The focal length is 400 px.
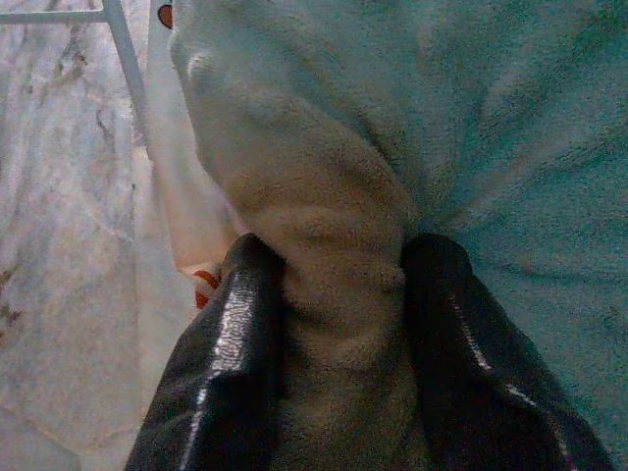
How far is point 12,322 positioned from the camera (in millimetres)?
536

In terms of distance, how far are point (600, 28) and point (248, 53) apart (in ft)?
0.228

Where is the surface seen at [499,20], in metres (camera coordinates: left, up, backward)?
(-0.037, 0.044, -0.081)

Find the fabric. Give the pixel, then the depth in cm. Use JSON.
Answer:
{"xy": [334, 256], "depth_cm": 7.3}

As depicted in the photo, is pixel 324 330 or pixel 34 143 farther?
pixel 34 143

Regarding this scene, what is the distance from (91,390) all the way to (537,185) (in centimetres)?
53.8

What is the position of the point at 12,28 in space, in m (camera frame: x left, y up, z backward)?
(0.645, 0.435, -0.837)

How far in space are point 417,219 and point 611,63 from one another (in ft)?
0.160

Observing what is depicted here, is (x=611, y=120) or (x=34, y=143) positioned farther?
(x=34, y=143)

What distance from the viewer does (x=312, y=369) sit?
0.070 m

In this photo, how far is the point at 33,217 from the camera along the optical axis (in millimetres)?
606

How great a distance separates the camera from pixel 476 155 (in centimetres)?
9.1

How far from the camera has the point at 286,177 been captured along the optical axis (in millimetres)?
75

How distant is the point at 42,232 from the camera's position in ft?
1.937

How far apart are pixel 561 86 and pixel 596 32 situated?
0.011 meters

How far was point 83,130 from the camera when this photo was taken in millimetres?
664

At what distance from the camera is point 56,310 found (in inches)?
20.86

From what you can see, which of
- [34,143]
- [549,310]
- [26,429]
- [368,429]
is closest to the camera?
[368,429]
